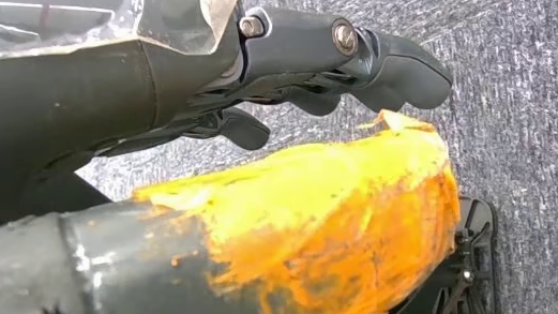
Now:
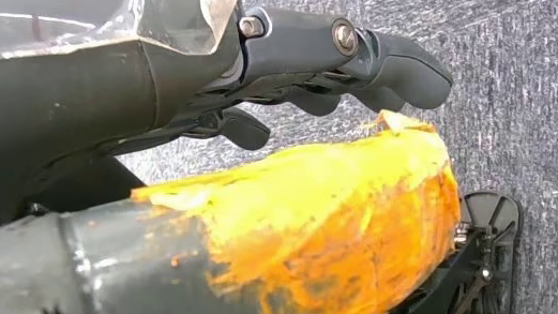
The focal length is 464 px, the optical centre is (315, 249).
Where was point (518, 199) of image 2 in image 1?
[490, 201]
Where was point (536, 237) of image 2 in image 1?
[511, 235]
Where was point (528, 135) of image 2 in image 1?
[492, 139]
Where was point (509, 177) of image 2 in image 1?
[479, 180]
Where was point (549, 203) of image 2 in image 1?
[520, 200]
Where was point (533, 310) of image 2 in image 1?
[518, 306]
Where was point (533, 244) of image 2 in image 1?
[510, 242]
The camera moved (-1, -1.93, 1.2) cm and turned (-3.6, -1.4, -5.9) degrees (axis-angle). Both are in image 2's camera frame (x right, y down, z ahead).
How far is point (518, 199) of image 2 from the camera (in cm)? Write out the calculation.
In image 1: (490, 201)
Lens distortion: small
Without the rotation = (490, 201) rotated by (3.6, 1.4, 5.9) degrees = (510, 190)
Disparity in y = 190 - 199 = -9 px, too small to triangulate
Depth ~ 85.5 cm
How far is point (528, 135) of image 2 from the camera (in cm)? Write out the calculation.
In image 1: (492, 139)
Lens distortion: small
Without the rotation = (492, 139) rotated by (3.6, 1.4, 5.9) degrees = (520, 126)
Disparity in y = 126 - 135 = -9 px, too small to triangulate
Depth ~ 85.7 cm
